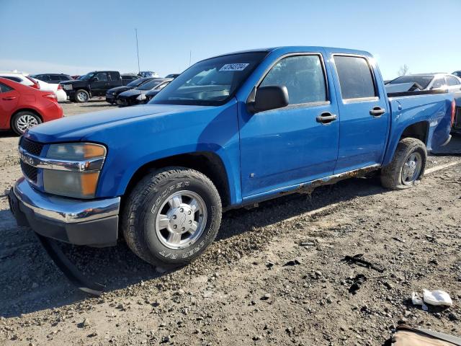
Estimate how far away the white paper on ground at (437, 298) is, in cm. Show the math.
Edge pixels: (422, 298), (451, 298)
True size ≈ 20.1 cm
Size in the image = 451 − 422 = 29 px
Focal length ≈ 360 px
Distance = focal length × true size / size in the image = 360 × 20.1 / 29 = 249.5 cm
